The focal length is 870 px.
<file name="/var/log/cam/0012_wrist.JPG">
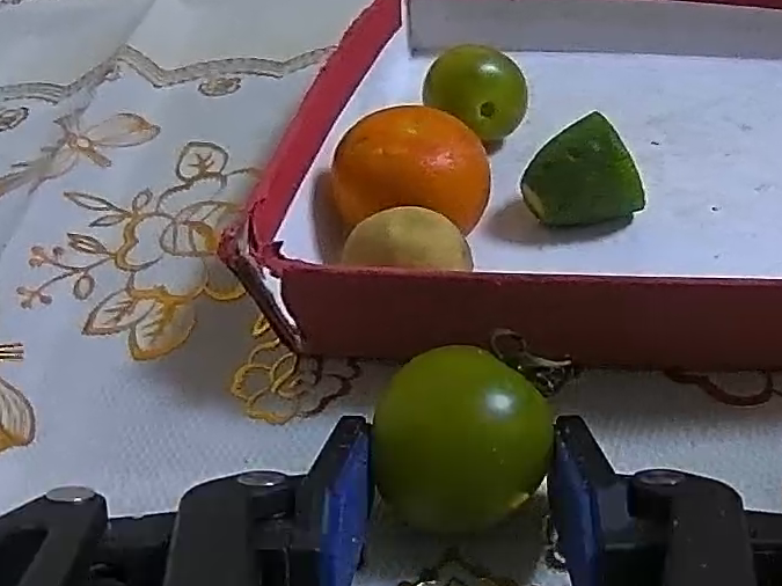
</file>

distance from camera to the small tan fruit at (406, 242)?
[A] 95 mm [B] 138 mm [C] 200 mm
C
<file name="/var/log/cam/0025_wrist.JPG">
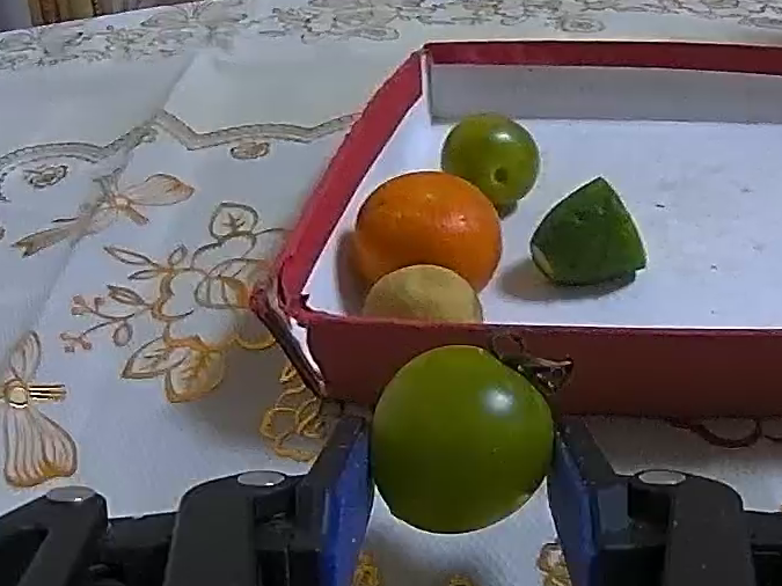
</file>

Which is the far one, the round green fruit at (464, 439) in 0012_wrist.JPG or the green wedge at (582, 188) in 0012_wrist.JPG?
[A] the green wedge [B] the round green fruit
A
